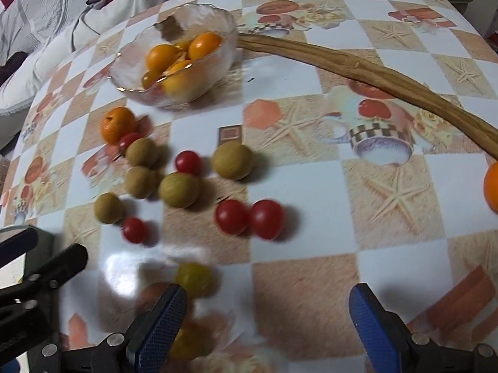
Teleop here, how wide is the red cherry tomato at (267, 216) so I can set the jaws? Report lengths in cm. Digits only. 2.0
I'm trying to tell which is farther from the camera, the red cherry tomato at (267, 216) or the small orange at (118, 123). small orange
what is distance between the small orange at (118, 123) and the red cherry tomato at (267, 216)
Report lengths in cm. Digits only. 15.9
